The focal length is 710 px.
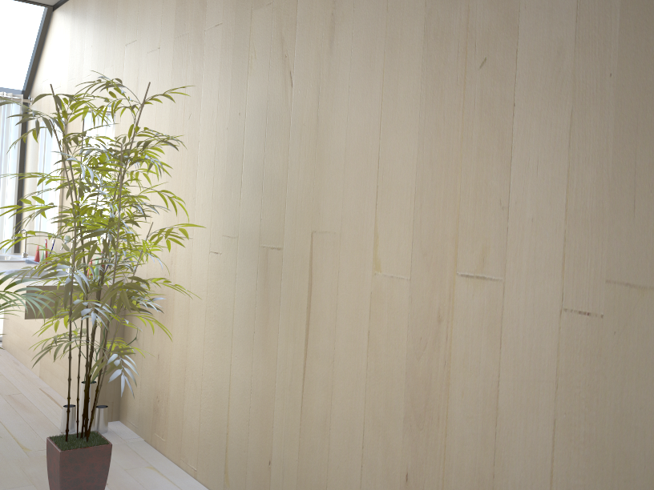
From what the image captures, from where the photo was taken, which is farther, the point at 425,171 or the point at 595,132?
the point at 425,171

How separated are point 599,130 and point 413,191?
652 mm

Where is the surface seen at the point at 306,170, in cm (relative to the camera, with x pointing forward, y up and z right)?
(263, 28, -8)

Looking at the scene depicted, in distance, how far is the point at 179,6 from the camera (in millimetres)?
3615

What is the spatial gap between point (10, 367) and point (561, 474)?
4.62 meters

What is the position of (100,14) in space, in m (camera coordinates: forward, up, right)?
(4.66, 1.52, -1.48)

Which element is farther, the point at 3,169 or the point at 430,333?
the point at 3,169

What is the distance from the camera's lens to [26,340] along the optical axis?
17.5ft

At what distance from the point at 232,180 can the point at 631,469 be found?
6.67ft

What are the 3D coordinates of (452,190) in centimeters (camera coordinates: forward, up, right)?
(201, 15, 36)

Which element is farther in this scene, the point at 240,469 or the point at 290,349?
the point at 240,469

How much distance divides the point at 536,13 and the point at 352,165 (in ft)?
2.74

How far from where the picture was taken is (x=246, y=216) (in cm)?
299

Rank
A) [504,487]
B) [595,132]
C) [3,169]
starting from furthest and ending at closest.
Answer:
1. [3,169]
2. [504,487]
3. [595,132]

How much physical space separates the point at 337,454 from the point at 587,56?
151 centimetres

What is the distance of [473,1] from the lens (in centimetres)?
196

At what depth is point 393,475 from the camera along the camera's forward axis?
2192mm

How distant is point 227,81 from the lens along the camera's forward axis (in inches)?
125

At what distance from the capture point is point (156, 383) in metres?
3.70

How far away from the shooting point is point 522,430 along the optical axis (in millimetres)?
1795

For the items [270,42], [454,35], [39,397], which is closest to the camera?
[454,35]

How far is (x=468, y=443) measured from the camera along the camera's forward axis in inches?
76.5

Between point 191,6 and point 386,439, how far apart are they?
236 cm
